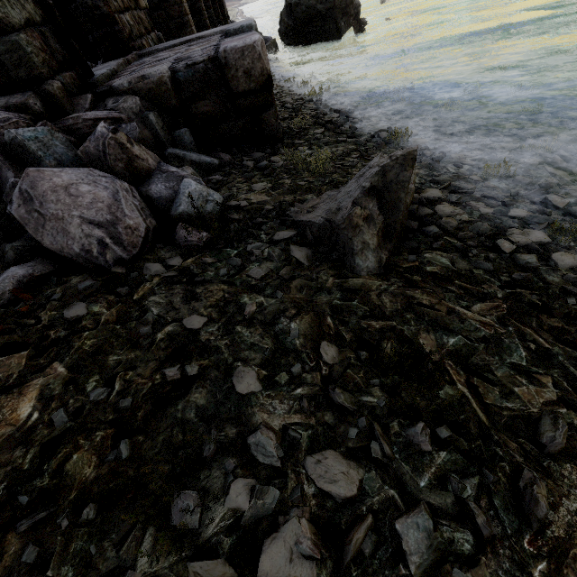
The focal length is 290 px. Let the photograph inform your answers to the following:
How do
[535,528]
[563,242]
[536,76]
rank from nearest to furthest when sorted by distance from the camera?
1. [535,528]
2. [563,242]
3. [536,76]

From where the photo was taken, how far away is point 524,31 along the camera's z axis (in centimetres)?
1095

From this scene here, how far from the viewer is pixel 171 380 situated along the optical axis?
1.35 meters

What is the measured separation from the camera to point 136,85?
3504 millimetres

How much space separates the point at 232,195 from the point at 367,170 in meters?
1.32

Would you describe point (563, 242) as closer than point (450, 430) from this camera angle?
No

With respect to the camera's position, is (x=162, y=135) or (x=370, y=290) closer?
(x=370, y=290)

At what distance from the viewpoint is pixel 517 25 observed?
11867 mm

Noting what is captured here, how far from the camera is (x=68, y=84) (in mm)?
3391

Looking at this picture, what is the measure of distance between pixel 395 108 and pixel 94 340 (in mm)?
6536

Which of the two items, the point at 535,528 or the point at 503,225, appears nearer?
the point at 535,528

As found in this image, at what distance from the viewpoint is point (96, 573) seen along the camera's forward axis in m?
0.87

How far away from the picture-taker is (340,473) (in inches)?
40.9

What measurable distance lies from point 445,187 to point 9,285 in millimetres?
3645

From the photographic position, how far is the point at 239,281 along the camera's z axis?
1.90m

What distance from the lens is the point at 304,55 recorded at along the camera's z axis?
52.3 ft

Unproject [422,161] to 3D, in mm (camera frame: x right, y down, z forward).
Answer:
(1643, -1555, 3541)

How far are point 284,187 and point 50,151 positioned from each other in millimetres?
2095

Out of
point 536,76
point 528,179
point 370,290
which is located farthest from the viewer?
point 536,76

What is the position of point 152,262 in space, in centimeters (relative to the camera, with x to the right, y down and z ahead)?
(-97, -18, 207)

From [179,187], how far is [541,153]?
4.22 metres

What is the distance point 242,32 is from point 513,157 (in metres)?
4.22

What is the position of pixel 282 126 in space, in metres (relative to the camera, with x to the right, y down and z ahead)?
(-0.10, -2.82, 5.02)
